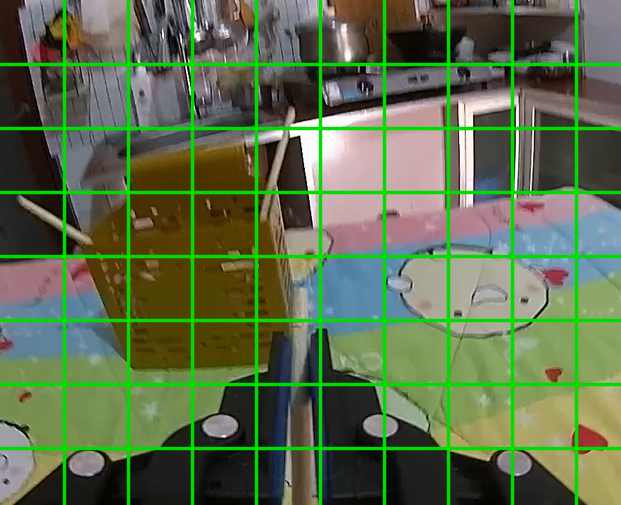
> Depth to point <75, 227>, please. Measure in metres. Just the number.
1.58
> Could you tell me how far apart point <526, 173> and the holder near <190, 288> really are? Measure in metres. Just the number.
1.59
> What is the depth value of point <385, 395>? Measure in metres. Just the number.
0.30
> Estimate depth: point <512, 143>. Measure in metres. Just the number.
1.53
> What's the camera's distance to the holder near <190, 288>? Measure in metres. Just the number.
0.32
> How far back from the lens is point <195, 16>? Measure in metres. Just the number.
1.36
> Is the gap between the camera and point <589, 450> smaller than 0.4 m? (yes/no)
yes
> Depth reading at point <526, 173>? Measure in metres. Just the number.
1.55
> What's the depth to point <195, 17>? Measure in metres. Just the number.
1.36
